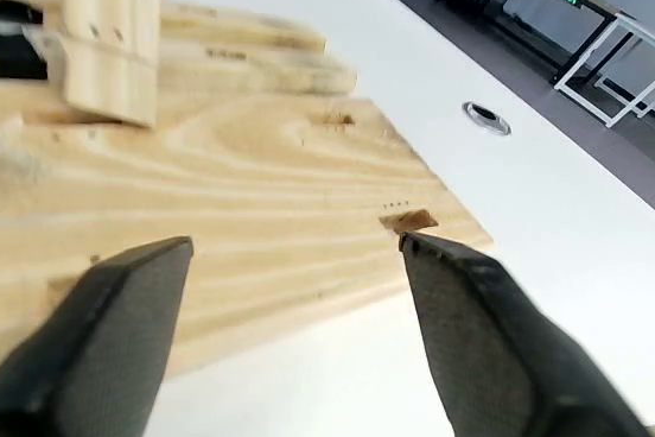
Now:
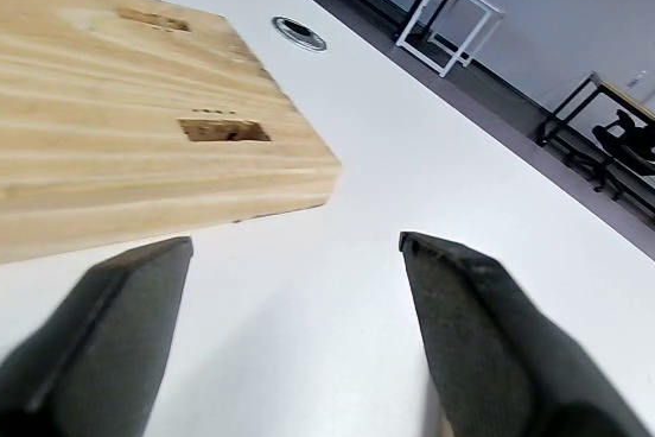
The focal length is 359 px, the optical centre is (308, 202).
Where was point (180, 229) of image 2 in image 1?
[405, 300]
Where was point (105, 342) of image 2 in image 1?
on the gripper
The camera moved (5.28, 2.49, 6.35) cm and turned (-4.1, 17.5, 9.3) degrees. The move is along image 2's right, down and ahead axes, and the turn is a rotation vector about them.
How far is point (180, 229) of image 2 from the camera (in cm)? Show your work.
Same point in image 1: (405, 300)
Lens distortion: small
Corrected for the turn = (405, 300) rotated by (4.1, -17.5, -9.3) degrees = (305, 262)
Disparity in x = 305 - 180 = 125 px
Pixels from centre = 305 - 308 = -3 px
Depth = (focal length * move right - pixels from centre * move ahead) / disparity = (359 * 5.28 - (-3) * 6.35) / 125 = (1895.52 - (-19.05)) / 125 = 1914.57 / 125 = 15.3 cm
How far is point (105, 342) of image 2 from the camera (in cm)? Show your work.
Same point in image 1: it moves with the camera, so can't triangulate
Estimated depth: about 6.0 cm
